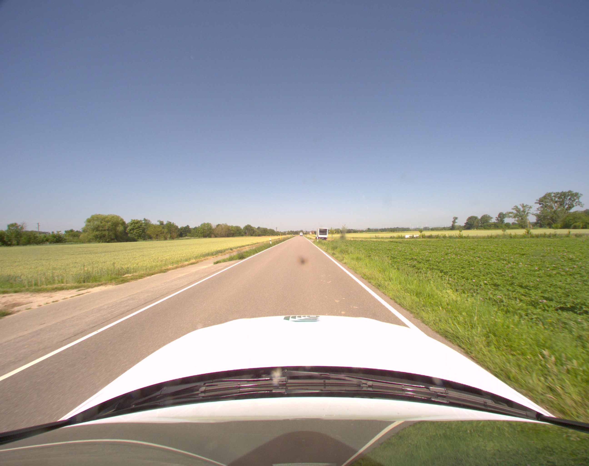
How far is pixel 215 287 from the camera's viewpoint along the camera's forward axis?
6.79 m

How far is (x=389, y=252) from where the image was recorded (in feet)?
52.9

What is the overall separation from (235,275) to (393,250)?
558 inches

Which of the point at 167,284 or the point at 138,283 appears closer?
the point at 167,284

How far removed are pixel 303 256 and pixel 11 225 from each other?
118713 mm

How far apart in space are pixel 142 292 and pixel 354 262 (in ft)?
26.4

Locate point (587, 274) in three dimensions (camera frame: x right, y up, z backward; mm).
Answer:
(10348, -1523, -7907)

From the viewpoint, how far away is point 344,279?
7.07 m

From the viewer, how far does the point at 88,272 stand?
10.2 m

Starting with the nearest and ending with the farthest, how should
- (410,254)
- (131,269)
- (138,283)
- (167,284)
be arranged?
(167,284) < (138,283) < (131,269) < (410,254)

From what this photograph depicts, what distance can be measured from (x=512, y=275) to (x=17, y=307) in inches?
636

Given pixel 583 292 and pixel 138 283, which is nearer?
pixel 583 292

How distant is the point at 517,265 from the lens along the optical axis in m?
9.15

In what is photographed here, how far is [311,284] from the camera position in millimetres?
6651

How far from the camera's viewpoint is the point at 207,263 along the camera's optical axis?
49.3 feet

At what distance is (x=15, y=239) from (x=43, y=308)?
378 feet

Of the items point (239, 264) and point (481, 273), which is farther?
point (239, 264)

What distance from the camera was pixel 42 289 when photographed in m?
9.01

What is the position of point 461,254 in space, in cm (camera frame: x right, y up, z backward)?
(1105, -153, -1495)

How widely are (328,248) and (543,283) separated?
12.5 m

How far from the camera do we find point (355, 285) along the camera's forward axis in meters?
6.47

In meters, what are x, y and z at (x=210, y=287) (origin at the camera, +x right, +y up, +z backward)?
(-2.75, -1.69, -6.85)

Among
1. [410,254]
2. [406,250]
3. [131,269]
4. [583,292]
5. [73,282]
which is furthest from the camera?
[406,250]
